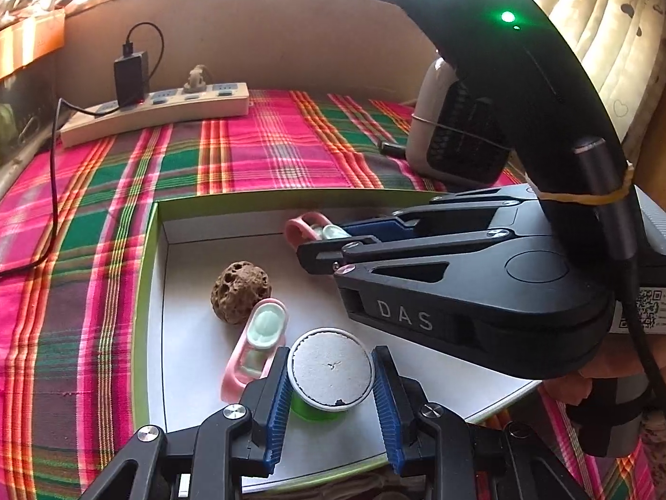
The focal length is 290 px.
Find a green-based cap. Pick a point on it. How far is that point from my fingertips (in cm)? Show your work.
Where the fingertips would meet: at (330, 357), depth ≈ 13.1 cm
Green-based cap: at (330, 370), depth ≈ 10.2 cm
Forward = object depth - fingertip depth = 10.2 - 13.1 = -2.9 cm
Right of the fingertips ≈ 0.0 cm
Down from the fingertips ≈ -0.3 cm
Straight-line distance = sqrt(forward^2 + right^2 + down^2) = sqrt((-2.9)^2 + 0.0^2 + (-0.3)^2) = 2.9 cm
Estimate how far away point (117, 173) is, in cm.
20.1
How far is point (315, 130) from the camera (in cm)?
30.6
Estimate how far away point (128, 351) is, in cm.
12.1
